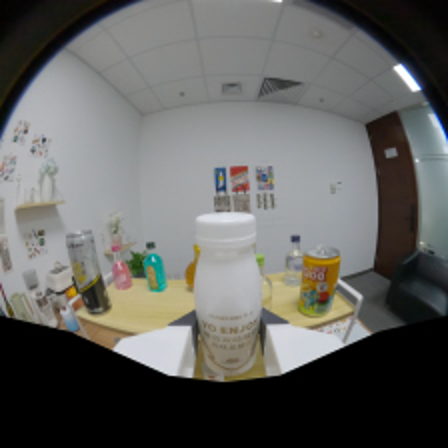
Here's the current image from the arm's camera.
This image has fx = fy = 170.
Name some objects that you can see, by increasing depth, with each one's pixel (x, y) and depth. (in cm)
1. yellow drink can: [321, 269], 18.8 cm
2. black silver tall can: [83, 257], 19.4 cm
3. clear glass bottle: [267, 285], 20.9 cm
4. clear glass bottle: [293, 273], 29.7 cm
5. teal glass bottle: [153, 265], 30.9 cm
6. pink bottle: [123, 279], 31.5 cm
7. clear glass bottle: [189, 275], 31.6 cm
8. green potted plant: [137, 263], 134.0 cm

